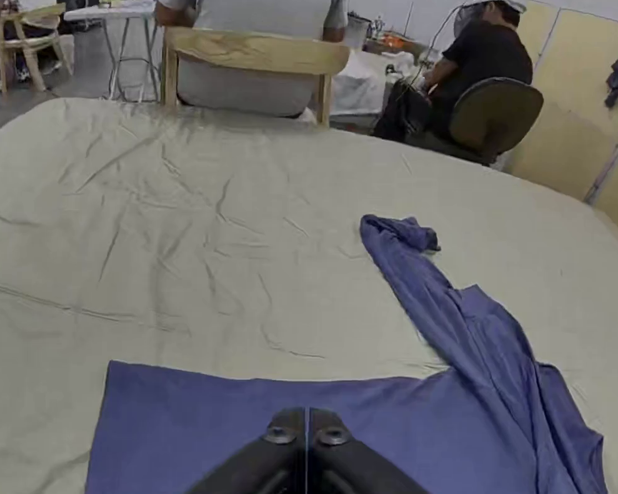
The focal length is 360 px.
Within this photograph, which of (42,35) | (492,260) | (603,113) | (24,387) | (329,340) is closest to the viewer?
(24,387)

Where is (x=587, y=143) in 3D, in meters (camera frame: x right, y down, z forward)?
(1.523, -0.574, 1.508)

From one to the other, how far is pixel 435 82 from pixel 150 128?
1.245 meters

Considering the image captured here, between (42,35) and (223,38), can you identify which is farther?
(42,35)

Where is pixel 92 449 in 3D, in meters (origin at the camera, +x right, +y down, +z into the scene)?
(-0.191, 0.177, 0.241)

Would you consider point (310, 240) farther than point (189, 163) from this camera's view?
No

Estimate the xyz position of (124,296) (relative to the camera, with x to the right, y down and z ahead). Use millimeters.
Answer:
(-216, 58, 377)

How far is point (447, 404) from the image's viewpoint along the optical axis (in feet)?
1.159

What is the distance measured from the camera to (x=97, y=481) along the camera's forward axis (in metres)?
0.222

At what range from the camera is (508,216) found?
775 millimetres

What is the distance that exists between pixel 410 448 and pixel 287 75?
0.859 meters

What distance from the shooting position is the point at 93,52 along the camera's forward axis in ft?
10.929

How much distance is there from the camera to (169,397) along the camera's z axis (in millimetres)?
301

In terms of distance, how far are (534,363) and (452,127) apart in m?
1.218

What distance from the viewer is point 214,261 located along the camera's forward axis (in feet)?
1.492

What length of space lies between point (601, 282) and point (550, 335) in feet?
1.141

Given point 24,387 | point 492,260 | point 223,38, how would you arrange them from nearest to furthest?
point 24,387 < point 492,260 < point 223,38

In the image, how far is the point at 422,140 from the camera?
157.5 cm

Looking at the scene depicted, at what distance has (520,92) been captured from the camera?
3.919 feet

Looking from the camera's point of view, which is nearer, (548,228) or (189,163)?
(189,163)

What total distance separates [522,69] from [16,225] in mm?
1704

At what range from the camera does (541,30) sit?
1.850 metres

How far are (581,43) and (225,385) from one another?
2.520 metres
